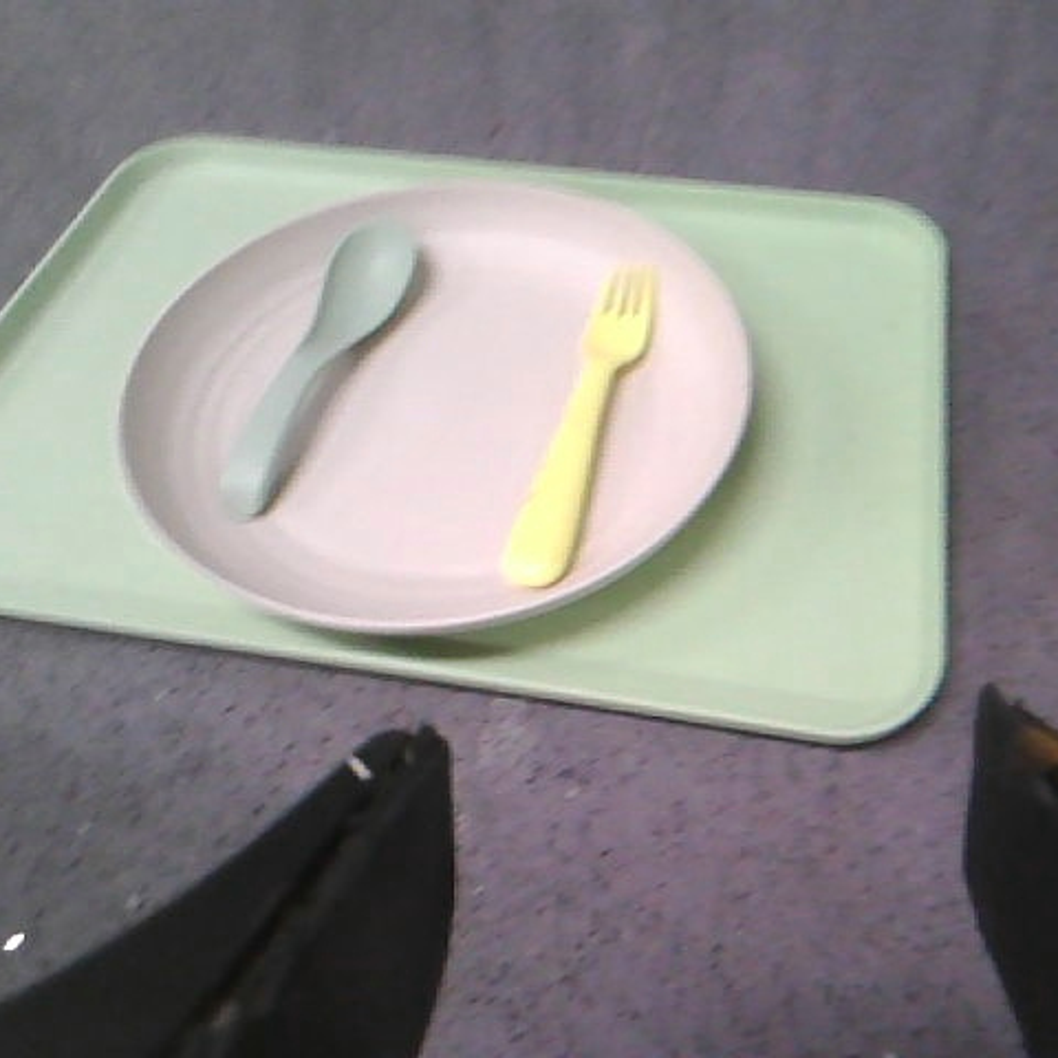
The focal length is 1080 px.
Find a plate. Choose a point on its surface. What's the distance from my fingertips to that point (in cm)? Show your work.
Where the fingertips would meet: at (708, 801), depth ≈ 11.7 cm
Plate: at (382, 538), depth ≈ 38.3 cm
Forward = object depth − fingertip depth = 38.3 − 11.7 = 26.6 cm
Right of the fingertips ≈ -10.8 cm
Down from the fingertips ≈ -1.9 cm
Straight-line distance = √(forward² + right² + down²) = √(26.6² + (-10.8)² + (-1.9)²) = 28.8 cm
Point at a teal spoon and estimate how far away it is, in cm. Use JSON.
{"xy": [371, 265], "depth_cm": 44.7}
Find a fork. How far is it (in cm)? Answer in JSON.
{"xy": [543, 541], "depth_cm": 37.1}
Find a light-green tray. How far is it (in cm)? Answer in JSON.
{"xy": [792, 611], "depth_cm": 36.3}
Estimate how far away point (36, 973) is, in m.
0.298
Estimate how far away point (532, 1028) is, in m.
0.289
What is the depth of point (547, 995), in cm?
29.4
